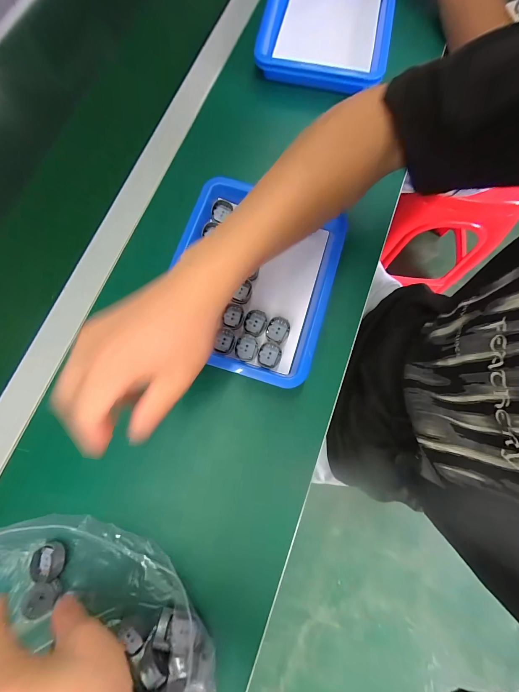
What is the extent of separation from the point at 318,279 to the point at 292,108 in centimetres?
32.0

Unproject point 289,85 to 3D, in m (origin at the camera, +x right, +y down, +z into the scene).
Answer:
(0.043, -0.370, 0.400)

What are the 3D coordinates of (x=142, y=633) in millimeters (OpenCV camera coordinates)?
(-103, 254, 250)

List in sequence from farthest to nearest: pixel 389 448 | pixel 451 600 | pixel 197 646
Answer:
pixel 451 600 > pixel 389 448 > pixel 197 646

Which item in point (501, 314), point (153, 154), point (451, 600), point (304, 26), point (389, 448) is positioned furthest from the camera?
point (451, 600)

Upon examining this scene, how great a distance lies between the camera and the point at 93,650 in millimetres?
193

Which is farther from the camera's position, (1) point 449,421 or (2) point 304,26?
(2) point 304,26

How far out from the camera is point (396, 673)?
851 millimetres

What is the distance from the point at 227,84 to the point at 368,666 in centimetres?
148.6

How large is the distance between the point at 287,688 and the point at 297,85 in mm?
1423

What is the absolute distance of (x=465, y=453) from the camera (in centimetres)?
22.9

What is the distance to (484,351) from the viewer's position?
0.228m

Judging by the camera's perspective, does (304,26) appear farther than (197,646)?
Yes

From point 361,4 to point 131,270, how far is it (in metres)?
0.650

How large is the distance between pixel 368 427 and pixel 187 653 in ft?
0.964

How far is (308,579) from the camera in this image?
0.927 m

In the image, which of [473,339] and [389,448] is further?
[389,448]

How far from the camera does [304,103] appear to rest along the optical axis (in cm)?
43.0

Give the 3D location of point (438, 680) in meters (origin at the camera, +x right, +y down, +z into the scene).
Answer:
(0.525, 0.980, 0.827)

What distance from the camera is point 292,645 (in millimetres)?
870

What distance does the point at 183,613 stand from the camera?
0.252m

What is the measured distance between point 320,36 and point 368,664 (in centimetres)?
161.0

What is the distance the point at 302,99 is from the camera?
1.387 feet
